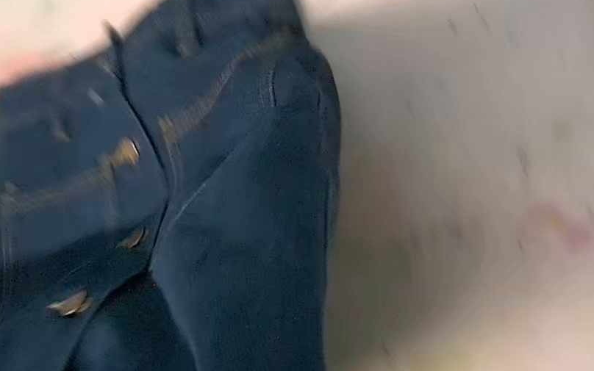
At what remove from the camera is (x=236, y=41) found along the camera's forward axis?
1.163 ft

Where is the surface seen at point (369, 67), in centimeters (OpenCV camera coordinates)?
(4.5, -7.2, 32.2)

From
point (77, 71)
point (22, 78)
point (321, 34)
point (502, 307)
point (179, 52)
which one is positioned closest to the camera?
point (502, 307)

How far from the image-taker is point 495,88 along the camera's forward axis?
28.9 centimetres

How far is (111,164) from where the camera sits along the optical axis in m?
0.388

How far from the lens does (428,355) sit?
0.283 m

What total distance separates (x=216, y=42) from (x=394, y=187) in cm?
16.5

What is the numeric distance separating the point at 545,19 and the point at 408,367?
0.191 m

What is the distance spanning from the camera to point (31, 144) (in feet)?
1.452

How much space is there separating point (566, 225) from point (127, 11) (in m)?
0.365

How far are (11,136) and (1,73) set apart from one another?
8.8 centimetres

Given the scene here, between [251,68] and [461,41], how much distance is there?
0.133 meters

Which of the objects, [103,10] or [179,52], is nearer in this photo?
[179,52]

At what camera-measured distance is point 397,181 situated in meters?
0.304

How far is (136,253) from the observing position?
0.349 metres

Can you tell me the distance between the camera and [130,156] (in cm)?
38.0

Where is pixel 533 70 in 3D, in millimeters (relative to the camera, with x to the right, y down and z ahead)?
(125, -59, 283)

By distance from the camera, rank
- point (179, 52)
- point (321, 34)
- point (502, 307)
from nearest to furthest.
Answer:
point (502, 307) → point (321, 34) → point (179, 52)

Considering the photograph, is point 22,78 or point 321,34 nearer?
point 321,34

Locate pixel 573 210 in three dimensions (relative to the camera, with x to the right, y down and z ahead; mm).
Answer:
(132, 9, 266)

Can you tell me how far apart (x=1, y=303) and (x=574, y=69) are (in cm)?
44.8

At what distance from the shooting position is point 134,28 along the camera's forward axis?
0.406m
